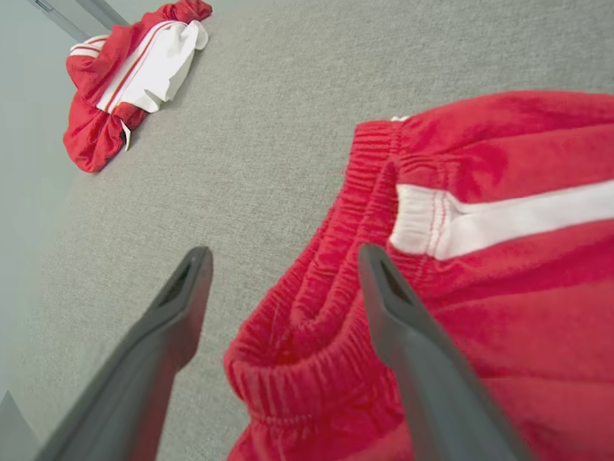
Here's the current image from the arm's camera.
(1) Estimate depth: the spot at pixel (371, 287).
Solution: That's 3.8 in.
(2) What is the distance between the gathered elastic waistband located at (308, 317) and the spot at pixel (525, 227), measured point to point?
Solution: Approximately 2.8 in.
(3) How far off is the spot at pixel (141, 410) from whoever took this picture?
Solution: It's 2.4 in away.
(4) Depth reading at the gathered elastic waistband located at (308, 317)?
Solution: Maybe 5.1 in.
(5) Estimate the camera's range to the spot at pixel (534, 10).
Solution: Close to 7.3 in.
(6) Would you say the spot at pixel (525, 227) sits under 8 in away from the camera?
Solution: Yes.
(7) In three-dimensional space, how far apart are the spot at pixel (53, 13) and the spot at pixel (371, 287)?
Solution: About 44.0 in.
